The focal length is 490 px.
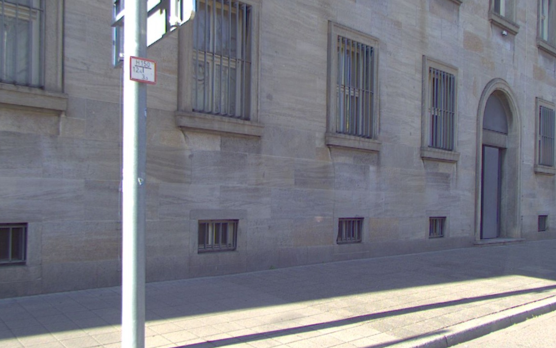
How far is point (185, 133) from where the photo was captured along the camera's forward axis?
25.6 ft

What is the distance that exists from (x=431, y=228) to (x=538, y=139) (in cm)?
668

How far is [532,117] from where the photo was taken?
16.1 metres

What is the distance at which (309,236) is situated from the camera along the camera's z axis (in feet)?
31.1

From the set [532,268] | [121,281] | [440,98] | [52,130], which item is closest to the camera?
[52,130]

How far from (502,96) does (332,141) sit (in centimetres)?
813

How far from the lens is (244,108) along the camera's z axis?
846cm

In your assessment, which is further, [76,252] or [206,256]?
[206,256]

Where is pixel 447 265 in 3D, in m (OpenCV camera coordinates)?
(3.40, 1.77, 9.77)

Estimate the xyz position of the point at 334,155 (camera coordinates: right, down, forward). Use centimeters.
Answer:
(116, -36, 1001)

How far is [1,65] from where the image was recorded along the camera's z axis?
6.41 m

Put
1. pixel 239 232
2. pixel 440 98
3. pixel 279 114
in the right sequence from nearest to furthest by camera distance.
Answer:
pixel 239 232, pixel 279 114, pixel 440 98

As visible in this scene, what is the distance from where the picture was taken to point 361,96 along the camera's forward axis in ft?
36.1

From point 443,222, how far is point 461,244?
899 mm

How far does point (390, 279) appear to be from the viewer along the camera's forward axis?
8052 millimetres

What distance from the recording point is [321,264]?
9280 mm

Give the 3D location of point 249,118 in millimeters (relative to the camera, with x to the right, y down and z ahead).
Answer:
(-486, -909, 8497)

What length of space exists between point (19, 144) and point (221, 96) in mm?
3259

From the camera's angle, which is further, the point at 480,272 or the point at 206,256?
the point at 480,272

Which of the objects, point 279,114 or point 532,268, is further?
point 532,268

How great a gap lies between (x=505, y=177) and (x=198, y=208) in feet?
38.0

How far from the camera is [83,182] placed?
6.70m

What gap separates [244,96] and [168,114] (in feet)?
4.89
